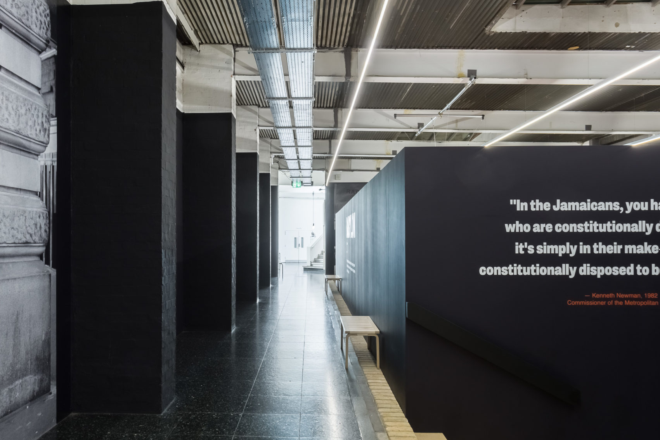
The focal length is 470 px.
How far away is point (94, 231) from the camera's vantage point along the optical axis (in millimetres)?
3717

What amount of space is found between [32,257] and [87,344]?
2.97ft

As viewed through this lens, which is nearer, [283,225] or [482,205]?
[482,205]

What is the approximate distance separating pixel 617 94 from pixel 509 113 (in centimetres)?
218

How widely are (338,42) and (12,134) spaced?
5.35 m

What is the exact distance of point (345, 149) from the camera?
14.4 meters

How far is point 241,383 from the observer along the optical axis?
4.60 metres

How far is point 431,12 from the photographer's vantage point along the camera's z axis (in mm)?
6465

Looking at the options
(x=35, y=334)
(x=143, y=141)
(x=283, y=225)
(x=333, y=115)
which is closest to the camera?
(x=35, y=334)

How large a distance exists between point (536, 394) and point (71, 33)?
5020 millimetres

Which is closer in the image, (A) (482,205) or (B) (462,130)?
(A) (482,205)

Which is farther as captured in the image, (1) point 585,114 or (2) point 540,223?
(1) point 585,114

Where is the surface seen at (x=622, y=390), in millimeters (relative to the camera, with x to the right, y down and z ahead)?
(2545, 1503, 4366)

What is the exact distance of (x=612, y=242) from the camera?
4.25 metres

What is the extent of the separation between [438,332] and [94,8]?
3956 millimetres

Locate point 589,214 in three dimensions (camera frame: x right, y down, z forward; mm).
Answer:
(2186, -43, 4236)

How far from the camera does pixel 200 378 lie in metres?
4.74

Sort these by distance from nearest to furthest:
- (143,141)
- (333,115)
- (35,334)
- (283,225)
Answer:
1. (35,334)
2. (143,141)
3. (333,115)
4. (283,225)

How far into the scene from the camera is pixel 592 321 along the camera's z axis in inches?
170

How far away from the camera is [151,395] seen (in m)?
3.73

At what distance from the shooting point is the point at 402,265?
173 inches

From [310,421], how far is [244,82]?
686 centimetres

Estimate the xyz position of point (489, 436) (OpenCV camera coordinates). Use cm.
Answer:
(140, 192, 430)
